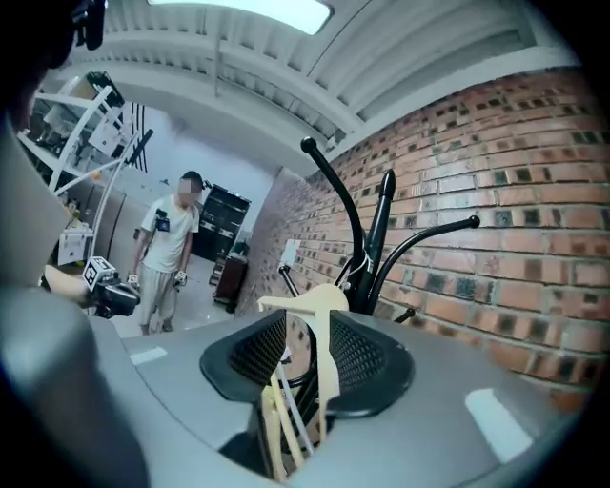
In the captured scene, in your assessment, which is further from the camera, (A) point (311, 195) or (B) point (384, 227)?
(A) point (311, 195)

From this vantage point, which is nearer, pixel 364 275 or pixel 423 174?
pixel 364 275

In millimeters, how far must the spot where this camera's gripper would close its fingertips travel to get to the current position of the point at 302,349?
709

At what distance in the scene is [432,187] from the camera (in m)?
0.376

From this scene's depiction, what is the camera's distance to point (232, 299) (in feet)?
8.944

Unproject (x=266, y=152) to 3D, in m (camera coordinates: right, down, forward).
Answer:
(-0.457, -1.025, 1.488)

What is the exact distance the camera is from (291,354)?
67.4 centimetres

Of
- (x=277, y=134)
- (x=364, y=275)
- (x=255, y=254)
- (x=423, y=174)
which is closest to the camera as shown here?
(x=364, y=275)

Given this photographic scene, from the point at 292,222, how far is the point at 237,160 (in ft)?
19.899

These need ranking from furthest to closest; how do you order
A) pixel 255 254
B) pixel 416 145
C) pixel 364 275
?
pixel 255 254, pixel 416 145, pixel 364 275

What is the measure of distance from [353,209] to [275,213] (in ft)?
8.070

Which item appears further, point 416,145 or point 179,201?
point 179,201

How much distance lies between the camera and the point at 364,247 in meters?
0.210

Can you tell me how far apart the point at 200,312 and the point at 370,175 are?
3.140 m

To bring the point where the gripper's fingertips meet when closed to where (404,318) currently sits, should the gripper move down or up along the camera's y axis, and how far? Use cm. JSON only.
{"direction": "down", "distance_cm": 12.5}

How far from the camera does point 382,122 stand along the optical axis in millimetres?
738

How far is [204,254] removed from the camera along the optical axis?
5.335m

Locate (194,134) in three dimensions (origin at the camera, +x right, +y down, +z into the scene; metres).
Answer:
(-4.739, -4.553, 4.391)

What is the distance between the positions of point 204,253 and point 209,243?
45.3cm

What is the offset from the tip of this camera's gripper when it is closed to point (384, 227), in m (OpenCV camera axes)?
(0.133, -0.075, 0.107)

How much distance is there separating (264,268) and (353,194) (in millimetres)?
1428

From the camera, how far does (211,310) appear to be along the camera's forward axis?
235.8cm

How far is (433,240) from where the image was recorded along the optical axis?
1.102 ft

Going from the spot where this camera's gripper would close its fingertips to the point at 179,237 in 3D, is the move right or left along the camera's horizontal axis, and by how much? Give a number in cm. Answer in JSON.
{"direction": "left", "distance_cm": 116.1}

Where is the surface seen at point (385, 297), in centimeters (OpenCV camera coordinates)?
(25.3, 18.0, 40.6)

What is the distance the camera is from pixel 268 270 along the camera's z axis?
63.57 inches

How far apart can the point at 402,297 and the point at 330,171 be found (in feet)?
1.320
